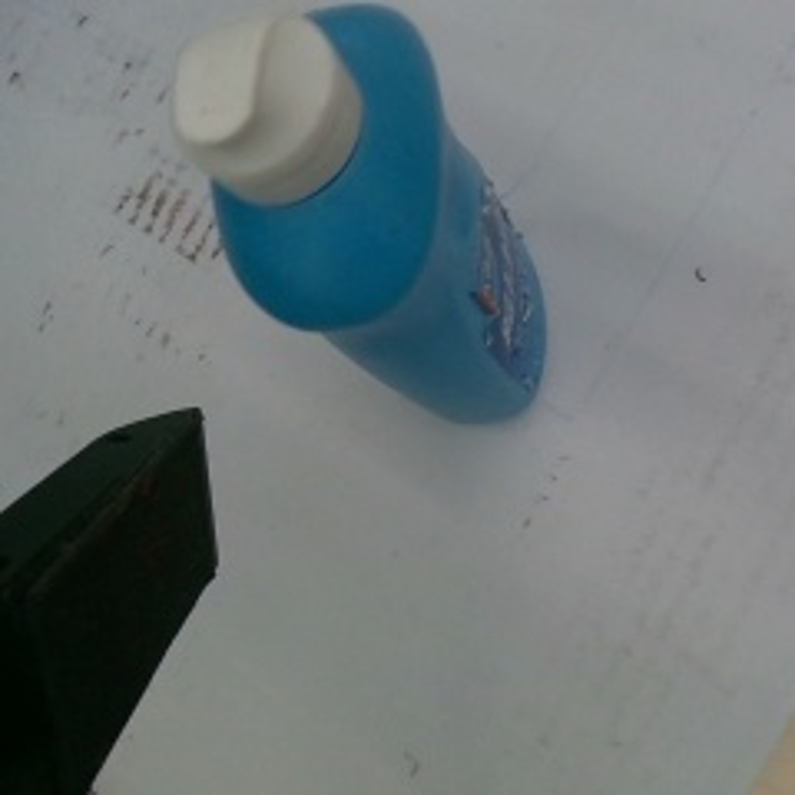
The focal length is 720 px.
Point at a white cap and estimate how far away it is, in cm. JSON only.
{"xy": [266, 101], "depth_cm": 12.7}
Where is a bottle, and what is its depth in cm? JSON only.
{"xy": [372, 240], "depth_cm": 14.7}
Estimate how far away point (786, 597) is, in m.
0.262
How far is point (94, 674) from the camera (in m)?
0.068
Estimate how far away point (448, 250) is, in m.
0.167
